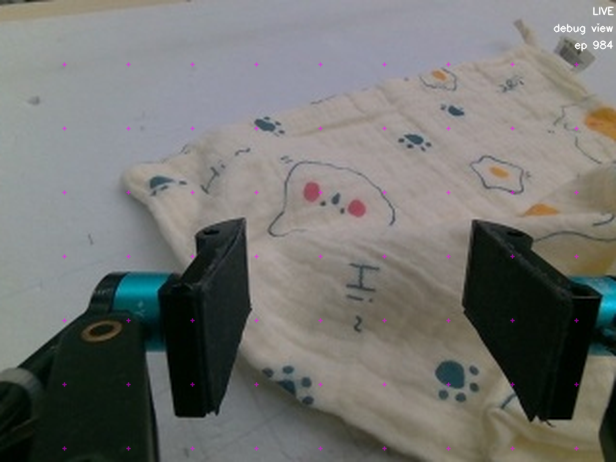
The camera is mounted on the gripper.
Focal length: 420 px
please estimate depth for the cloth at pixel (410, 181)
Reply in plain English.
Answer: Close to 208 mm.
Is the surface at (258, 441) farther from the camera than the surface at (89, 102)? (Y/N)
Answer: N
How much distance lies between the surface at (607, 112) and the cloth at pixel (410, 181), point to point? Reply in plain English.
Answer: approx 171 mm
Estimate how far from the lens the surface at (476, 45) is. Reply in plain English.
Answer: Its depth is about 321 mm.
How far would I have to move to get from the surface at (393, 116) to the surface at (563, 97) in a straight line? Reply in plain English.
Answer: About 137 mm apart.
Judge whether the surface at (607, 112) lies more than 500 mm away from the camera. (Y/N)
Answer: N
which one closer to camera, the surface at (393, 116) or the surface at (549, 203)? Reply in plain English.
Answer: the surface at (549, 203)
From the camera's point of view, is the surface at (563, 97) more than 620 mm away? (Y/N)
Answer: N
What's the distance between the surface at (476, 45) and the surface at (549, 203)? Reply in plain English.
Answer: Somewhere around 183 mm.
